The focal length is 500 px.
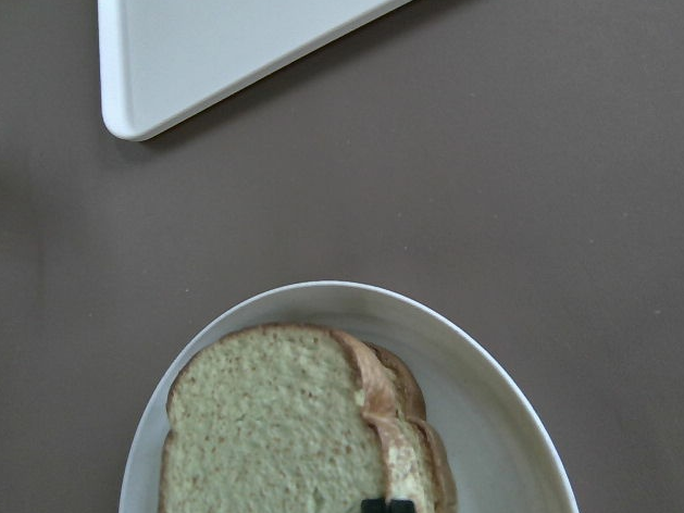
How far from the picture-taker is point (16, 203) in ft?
1.243

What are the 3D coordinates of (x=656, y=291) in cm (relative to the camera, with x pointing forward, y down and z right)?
(18.8, 1.3, 11.8)

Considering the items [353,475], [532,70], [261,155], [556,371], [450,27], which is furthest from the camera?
[261,155]

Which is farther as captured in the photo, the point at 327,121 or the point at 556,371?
the point at 327,121

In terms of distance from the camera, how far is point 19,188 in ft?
1.252

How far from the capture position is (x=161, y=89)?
331 millimetres

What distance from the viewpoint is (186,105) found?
0.985 feet

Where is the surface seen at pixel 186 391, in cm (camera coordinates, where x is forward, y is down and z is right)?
(21.4, 5.7, -6.6)

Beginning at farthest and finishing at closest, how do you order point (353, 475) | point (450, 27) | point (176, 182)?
point (176, 182) > point (450, 27) > point (353, 475)

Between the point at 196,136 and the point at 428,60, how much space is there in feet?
0.487

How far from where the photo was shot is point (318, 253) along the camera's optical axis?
25.5 cm

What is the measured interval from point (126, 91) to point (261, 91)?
112mm

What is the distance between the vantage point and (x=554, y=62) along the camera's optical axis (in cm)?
22.3

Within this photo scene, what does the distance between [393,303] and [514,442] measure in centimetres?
6.9

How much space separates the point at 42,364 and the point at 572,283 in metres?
0.319

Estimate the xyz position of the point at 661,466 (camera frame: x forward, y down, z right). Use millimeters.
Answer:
(176, 74, 112)

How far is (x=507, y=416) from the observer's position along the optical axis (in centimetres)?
18.7

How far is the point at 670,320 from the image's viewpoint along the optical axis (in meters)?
0.184

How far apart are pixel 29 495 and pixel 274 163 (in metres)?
0.252

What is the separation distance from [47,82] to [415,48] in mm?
307

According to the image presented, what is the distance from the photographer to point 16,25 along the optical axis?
0.438 m

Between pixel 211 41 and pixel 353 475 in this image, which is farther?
pixel 211 41

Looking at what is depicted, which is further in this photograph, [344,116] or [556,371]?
[344,116]
